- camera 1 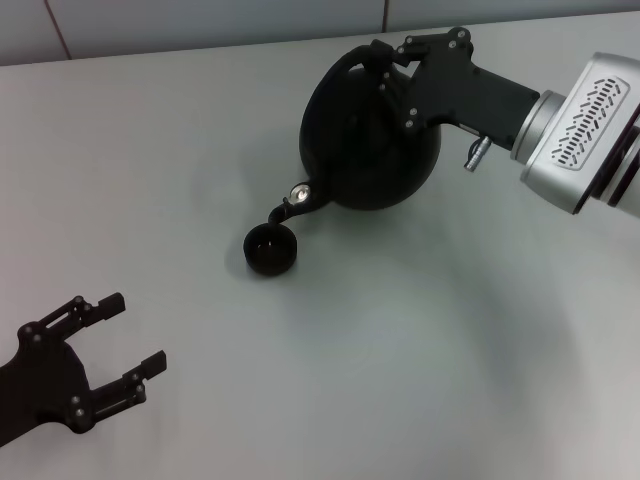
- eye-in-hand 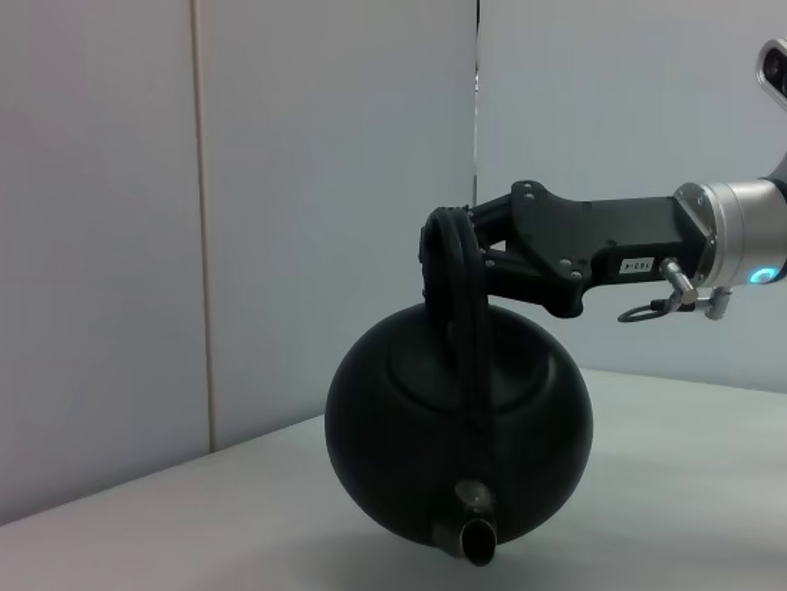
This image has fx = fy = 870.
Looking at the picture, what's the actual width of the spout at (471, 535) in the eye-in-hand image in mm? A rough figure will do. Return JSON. {"answer_mm": 15}
